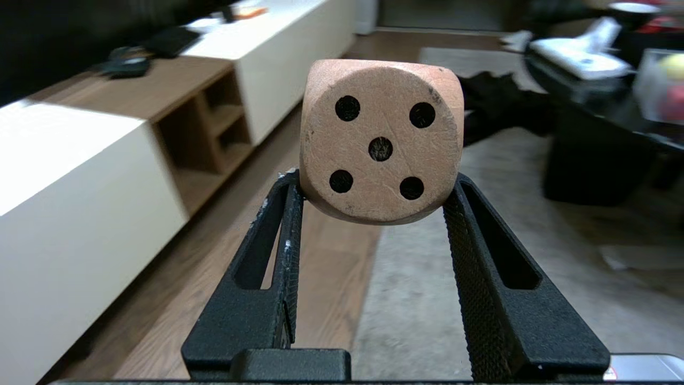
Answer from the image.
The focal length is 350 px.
From where this photo was taken, how far away is the surface at (175,364)?
74.4 cm.
So is the surface at (69,259) further from the camera than 36 cm, would you say? True or false?
true
How far is the surface at (597,298) from me, looking through this camera?
It's about 82.2 cm away.
Compared with the surface at (24,176), is the surface at (510,189) farther from the camera? True or false?
true
